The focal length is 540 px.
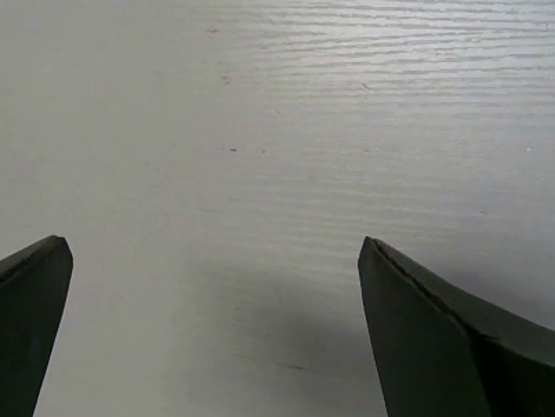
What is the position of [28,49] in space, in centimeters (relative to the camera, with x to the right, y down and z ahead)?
(-12.9, -8.3, 26.7)

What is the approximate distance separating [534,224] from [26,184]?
237 millimetres

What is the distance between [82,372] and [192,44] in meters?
0.174

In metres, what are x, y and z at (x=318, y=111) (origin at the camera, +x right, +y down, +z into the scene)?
(0.016, -0.040, 0.221)

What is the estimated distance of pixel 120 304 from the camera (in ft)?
0.860

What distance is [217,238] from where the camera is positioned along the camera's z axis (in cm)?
24.1

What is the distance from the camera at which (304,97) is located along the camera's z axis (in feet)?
0.728

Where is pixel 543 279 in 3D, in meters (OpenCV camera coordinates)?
(0.094, 0.025, 0.200)

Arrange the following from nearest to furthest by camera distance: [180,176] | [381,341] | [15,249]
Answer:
[381,341] < [180,176] < [15,249]

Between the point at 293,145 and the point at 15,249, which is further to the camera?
the point at 15,249

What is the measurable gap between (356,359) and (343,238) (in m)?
0.050

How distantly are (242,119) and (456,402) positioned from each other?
16.4cm

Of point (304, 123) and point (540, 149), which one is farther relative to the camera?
point (304, 123)

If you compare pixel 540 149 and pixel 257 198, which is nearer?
pixel 540 149

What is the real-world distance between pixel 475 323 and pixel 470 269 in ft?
0.407

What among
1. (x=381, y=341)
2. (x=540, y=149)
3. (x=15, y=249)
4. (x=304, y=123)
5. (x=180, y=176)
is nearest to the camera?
(x=381, y=341)

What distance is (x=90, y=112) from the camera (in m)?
0.258

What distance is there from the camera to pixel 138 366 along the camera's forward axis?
26.2cm

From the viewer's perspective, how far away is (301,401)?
0.771 ft

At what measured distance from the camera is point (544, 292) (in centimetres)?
20.0

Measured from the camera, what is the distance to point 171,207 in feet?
0.812

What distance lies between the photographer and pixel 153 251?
25.3 centimetres

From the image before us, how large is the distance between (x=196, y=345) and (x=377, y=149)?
0.396 ft
